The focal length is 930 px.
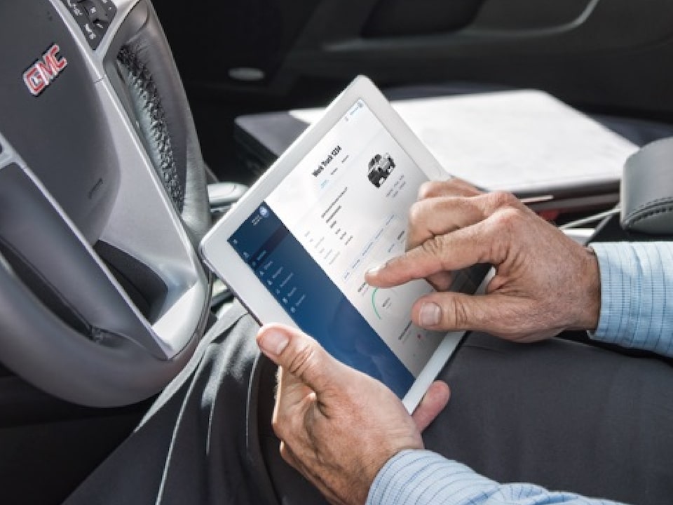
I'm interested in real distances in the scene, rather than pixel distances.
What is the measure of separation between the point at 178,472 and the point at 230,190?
37 centimetres

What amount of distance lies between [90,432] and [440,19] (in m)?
1.07

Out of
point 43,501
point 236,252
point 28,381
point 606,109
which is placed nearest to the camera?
point 28,381

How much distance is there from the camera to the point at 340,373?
69 cm

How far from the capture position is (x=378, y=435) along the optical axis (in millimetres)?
704

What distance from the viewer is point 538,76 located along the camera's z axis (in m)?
1.65

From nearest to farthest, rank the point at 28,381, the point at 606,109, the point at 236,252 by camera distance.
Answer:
the point at 28,381, the point at 236,252, the point at 606,109

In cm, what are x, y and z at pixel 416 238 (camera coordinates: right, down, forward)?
(7, -1, 78)

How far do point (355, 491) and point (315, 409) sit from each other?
0.22ft

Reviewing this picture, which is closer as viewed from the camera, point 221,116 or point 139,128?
point 139,128

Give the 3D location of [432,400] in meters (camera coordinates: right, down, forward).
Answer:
(0.08, 0.12, 0.76)

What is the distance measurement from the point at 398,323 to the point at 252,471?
0.17 meters

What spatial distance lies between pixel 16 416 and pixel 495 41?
1151 mm

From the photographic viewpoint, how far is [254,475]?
74 cm

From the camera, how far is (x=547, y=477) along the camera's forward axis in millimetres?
750

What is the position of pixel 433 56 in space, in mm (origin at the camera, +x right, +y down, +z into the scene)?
(174, -350, 1665)

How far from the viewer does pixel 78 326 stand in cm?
60

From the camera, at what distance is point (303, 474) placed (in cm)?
74

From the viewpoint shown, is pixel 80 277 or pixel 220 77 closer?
pixel 80 277

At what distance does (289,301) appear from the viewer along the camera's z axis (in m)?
0.71

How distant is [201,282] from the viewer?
0.73 m

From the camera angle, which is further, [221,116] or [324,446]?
[221,116]

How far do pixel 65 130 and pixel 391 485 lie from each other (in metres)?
0.34
